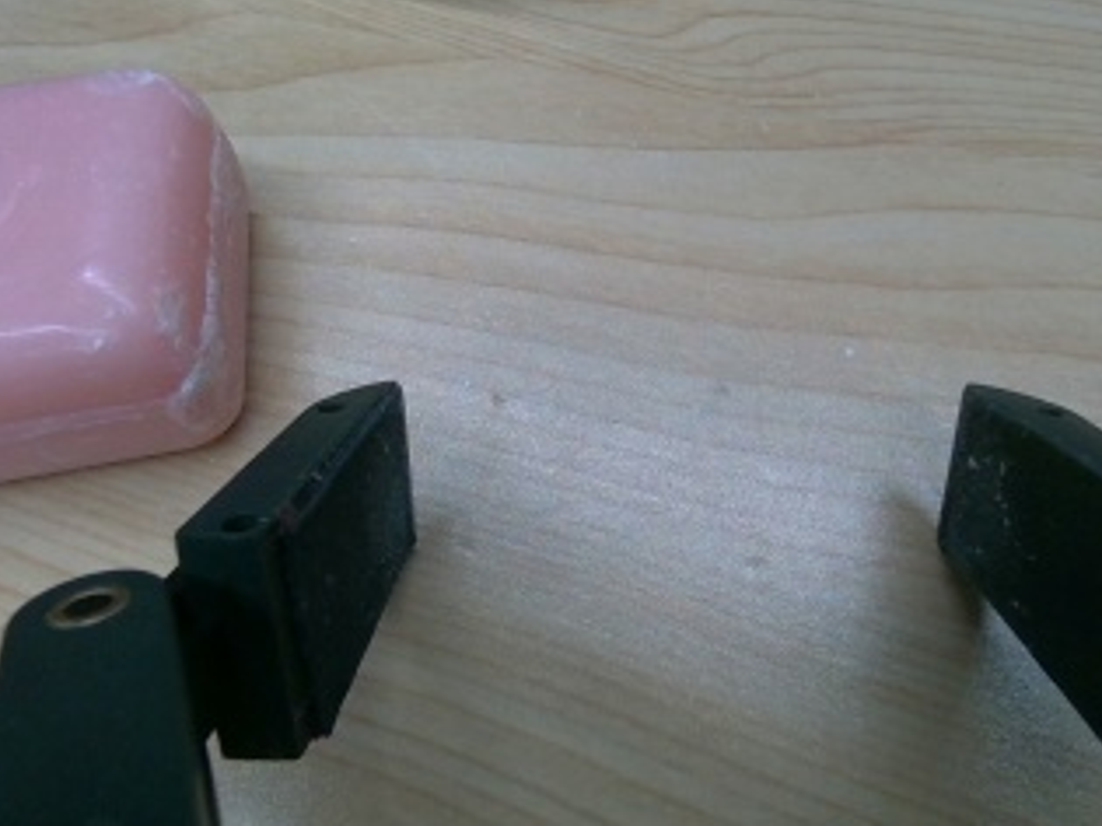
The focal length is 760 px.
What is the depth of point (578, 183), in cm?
13.4
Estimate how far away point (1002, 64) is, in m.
0.15
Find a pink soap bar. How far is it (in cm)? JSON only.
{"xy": [61, 229], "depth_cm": 9.3}
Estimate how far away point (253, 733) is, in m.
0.06
